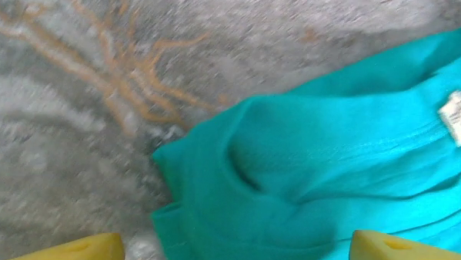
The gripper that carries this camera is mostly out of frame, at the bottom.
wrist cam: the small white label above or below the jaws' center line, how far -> up 2.6 cm
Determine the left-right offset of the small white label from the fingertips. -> right 9.3 cm
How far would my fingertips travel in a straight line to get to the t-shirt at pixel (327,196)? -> about 3.4 cm
